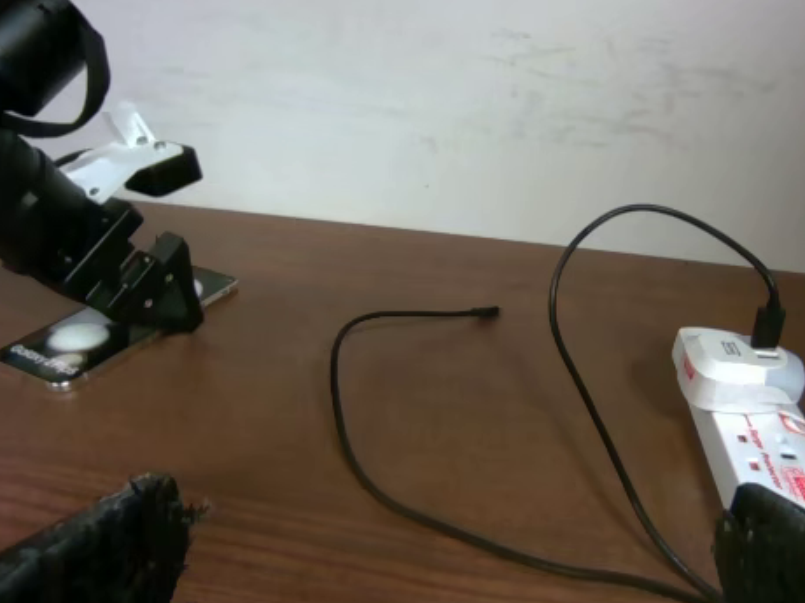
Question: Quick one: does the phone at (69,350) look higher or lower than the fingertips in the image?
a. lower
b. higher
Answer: b

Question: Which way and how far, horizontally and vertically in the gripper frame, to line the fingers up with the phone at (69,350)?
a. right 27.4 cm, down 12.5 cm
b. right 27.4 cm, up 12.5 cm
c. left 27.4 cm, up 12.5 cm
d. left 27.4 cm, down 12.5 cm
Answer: d

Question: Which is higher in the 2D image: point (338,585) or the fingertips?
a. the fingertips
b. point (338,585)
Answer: a

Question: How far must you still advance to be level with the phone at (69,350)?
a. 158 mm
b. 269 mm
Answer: b

